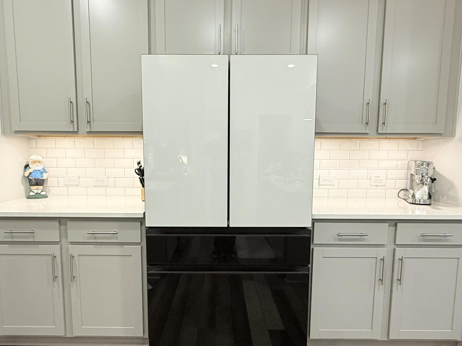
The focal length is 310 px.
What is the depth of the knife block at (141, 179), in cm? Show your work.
Edge pixels: (136, 162), (144, 196)
Real span ≈ 26.5 cm
Apparent span = √((144 − 136)² + (196 − 162)²) = 35 px
Distance from the camera = focal length × real span / apparent span = 310 × 26.5 / 35 = 234.7 cm
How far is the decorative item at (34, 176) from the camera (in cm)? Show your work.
Edge pixels: (35, 154), (36, 198)
Real span ≈ 34.4 cm
Apparent span = √((36 − 35)² + (198 − 154)²) = 44 px
Distance from the camera = focal length × real span / apparent span = 310 × 34.4 / 44 = 242.4 cm
